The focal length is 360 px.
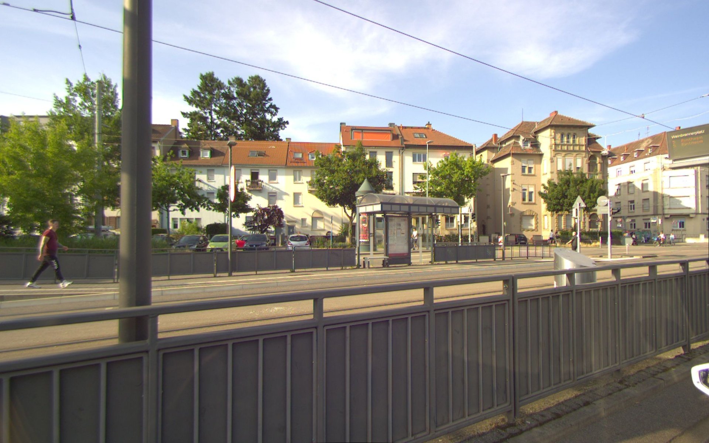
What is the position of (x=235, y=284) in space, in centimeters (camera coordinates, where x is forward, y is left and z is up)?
(1013, 338, -160)

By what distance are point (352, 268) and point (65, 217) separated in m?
17.1

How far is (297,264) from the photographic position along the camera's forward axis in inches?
557

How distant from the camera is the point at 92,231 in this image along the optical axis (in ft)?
77.4

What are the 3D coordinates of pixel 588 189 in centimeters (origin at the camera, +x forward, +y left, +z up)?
(4062, -2582, 370)

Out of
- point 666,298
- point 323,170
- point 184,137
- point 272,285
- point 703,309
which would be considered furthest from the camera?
point 184,137

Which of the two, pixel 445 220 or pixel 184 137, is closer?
pixel 445 220

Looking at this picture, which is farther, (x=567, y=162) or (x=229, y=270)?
(x=567, y=162)

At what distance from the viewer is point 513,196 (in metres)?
51.5

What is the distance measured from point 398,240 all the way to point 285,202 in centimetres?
3349

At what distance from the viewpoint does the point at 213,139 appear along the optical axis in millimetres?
51222

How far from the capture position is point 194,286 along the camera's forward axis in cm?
963

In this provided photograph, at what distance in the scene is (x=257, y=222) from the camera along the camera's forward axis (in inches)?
1632

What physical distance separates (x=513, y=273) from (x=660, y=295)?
10.0 metres

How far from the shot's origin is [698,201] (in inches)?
2357

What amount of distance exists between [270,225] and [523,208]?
116ft

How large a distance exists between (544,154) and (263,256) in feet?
160

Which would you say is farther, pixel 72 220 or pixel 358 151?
pixel 358 151

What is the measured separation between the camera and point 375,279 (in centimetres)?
1192

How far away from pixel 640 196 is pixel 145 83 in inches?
3231

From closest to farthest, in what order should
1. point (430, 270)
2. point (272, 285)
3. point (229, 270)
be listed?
1. point (272, 285)
2. point (229, 270)
3. point (430, 270)

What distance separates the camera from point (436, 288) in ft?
32.2

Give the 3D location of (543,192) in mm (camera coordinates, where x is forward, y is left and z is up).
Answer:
(43661, -22372, 3605)
